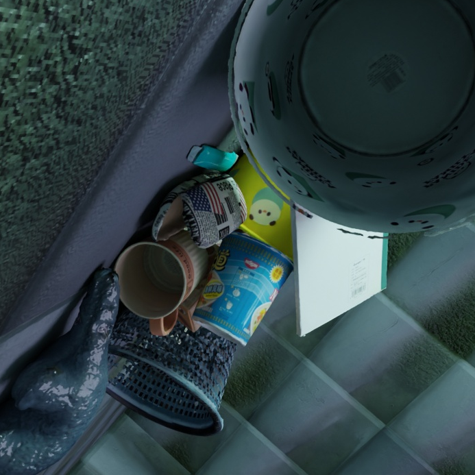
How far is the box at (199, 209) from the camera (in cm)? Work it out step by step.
Edge pixels: (155, 216), (247, 216)
Real span parallel to the image plane ≈ 10.0 cm
Span in pixels = 247 - 155 = 92 px
Focal length ≈ 630 px
Distance = focal length * real span / span in pixels = 630 * 10.0 / 92 = 68.5 cm
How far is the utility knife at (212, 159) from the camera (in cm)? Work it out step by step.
Edge pixels: (188, 151), (234, 164)
Real span parallel to the image plane ≈ 5.2 cm
Span in pixels = sqrt((234 - 188)^2 + (164 - 151)^2) = 48 px
Distance = focal length * real span / span in pixels = 630 * 5.2 / 48 = 68.2 cm
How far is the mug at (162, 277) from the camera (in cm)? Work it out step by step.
Edge pixels: (164, 240), (164, 335)
Real span parallel to the image plane ≈ 10.9 cm
Span in pixels = 335 - 240 = 95 px
Distance = focal length * real span / span in pixels = 630 * 10.9 / 95 = 72.3 cm
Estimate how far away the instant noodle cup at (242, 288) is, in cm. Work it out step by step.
Edge pixels: (263, 242), (217, 334)
Real span parallel to the image plane ≈ 12.0 cm
Span in pixels = sqrt((263 - 217)^2 + (334 - 242)^2) = 103 px
Distance = focal length * real span / span in pixels = 630 * 12.0 / 103 = 73.4 cm
